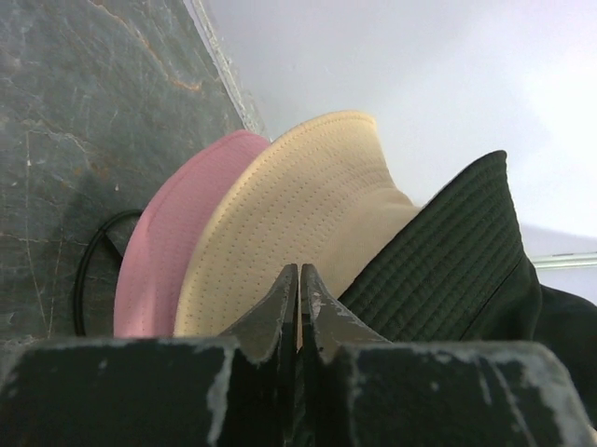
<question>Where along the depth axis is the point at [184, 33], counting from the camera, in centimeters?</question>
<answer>roughly 41.1 cm</answer>
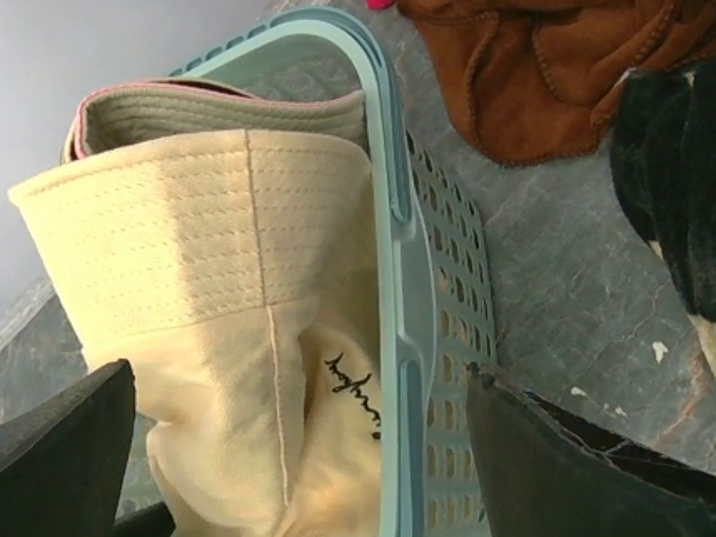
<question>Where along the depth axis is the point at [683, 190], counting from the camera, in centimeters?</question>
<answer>roughly 28.7 cm</answer>
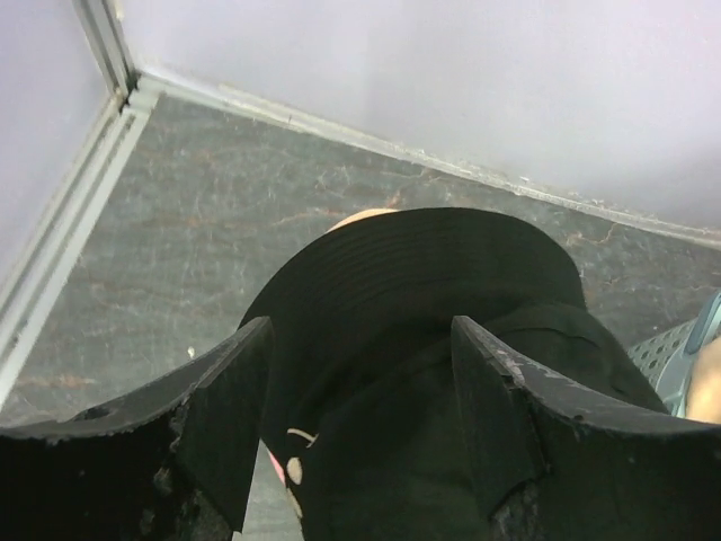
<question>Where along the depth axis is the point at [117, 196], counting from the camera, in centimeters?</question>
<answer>roughly 51.3 cm</answer>
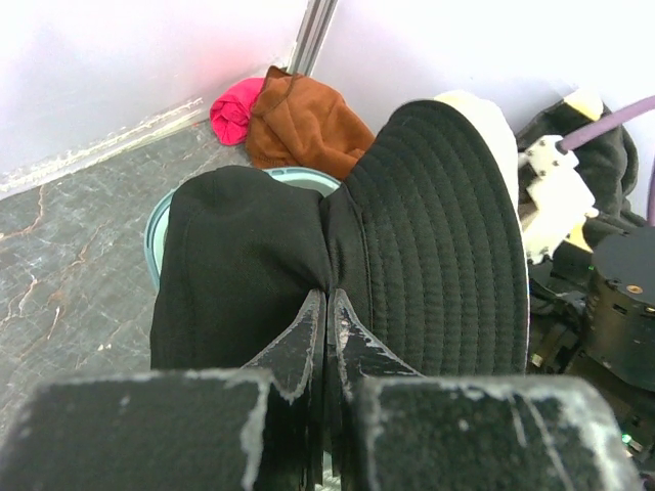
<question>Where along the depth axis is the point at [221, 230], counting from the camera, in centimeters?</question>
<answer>roughly 15.9 cm</answer>
